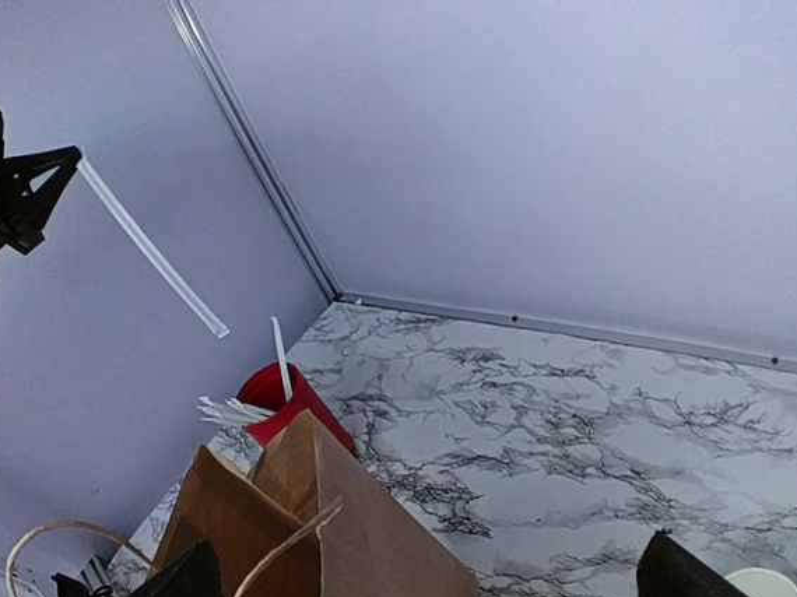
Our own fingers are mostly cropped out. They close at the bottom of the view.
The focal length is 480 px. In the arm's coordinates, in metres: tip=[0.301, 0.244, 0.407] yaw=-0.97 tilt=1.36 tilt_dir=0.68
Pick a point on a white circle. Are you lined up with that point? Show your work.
White circle: at (771, 590)
Spot straight below the gripper: below the picture
Offset right in the picture ≈ 0.172 m
Offset up in the picture ≈ 0.041 m
Picture right, in the arm's axes = (cos(yaw), sin(yaw)) = (cos(-0.97), sin(-0.97)) = (0.565, -0.825)
Picture up, in the arm's axes = (-sin(yaw), cos(yaw)) = (0.825, 0.565)
Move = offset right * picture right + offset up * picture up = 0.172 * (0.565, -0.825) + 0.041 * (0.825, 0.565) = (0.131, -0.119) m
New position = tip + move = (0.301, 0.244) + (0.131, -0.119) = (0.432, 0.125) m
Length of the move = sqrt(0.131^2 + (-0.119)^2) = 0.177 m
Lined up (within 0.02 m)? 0.177 >= 0.02, so no
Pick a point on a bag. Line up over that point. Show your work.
Bag: at (368, 594)
Spot straight below the gripper: below the picture
Offset right in the picture ≈ -0.083 m
Offset up in the picture ≈ 0.052 m
Picture right, in the arm's axes = (cos(yaw), sin(yaw)) = (cos(-0.97), sin(-0.97)) = (0.565, -0.825)
Picture up, in the arm's axes = (-sin(yaw), cos(yaw)) = (0.825, 0.565)
Move = offset right * picture right + offset up * picture up = -0.083 * (0.565, -0.825) + 0.052 * (0.825, 0.565) = (-0.004, 0.098) m
New position = tip + move = (0.301, 0.244) + (-0.004, 0.098) = (0.297, 0.342) m
Length of the move = sqrt((-0.004)^2 + 0.098^2) = 0.098 m
Lined up before the move (within 0.02 m)? 0.098 >= 0.02, so no
